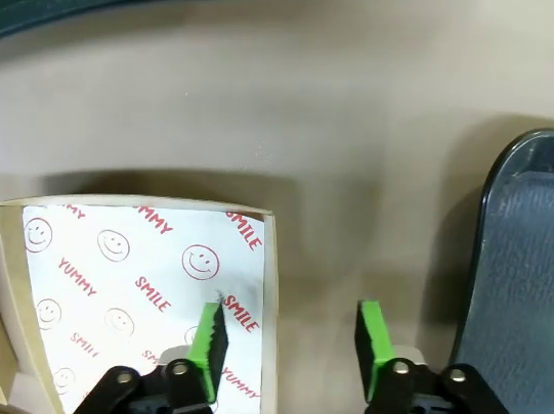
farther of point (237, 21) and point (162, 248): point (162, 248)
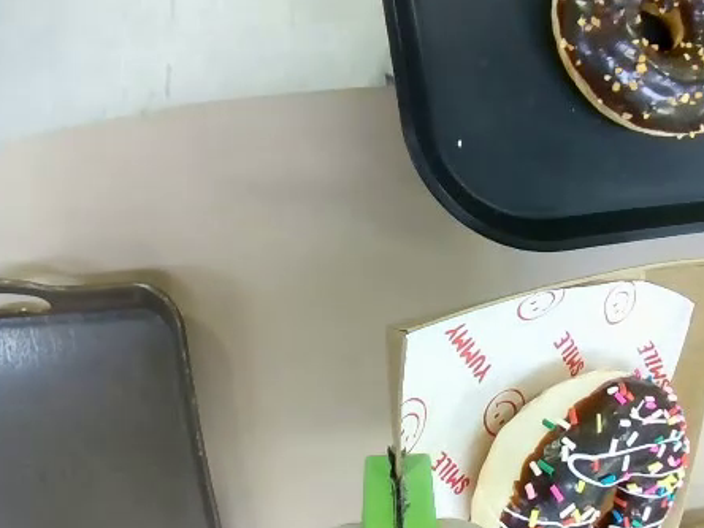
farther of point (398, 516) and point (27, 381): point (27, 381)
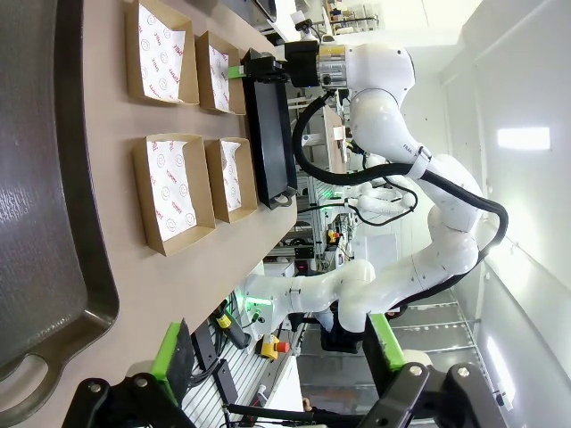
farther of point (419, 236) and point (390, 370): point (419, 236)
